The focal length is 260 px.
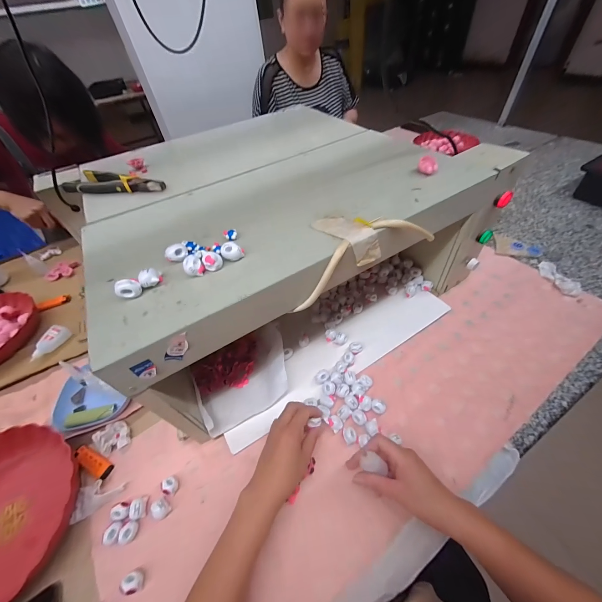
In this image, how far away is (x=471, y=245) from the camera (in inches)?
21.62

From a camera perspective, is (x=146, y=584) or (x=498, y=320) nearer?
(x=146, y=584)

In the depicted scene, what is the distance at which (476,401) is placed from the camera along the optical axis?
45.1cm

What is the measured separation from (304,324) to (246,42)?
167.0 centimetres

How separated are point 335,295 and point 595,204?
0.870 m

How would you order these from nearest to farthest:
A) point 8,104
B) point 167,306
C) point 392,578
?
point 167,306 < point 392,578 < point 8,104

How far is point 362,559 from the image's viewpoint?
357 mm

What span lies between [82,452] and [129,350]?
13.75 inches

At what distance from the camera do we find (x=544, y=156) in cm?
103.1

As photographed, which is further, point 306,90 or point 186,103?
point 186,103

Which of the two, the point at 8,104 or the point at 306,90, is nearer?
the point at 8,104

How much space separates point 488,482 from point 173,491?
0.469 m

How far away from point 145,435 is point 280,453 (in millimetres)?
279

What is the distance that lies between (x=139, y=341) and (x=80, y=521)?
36.2cm

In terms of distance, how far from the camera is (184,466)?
435mm

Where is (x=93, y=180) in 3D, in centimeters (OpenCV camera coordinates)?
(-41.5, -24.1, 52.6)

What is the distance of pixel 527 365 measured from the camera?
1.609 ft

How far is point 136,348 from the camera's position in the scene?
260 mm

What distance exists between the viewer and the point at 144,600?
0.345 m

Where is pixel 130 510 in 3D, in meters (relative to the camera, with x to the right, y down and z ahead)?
(-0.254, 0.311, 0.391)

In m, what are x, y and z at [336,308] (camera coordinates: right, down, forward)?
(0.078, 0.016, 0.578)

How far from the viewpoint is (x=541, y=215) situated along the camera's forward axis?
79.0cm

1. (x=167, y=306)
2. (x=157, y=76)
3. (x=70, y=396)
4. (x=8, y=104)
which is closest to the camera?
(x=167, y=306)
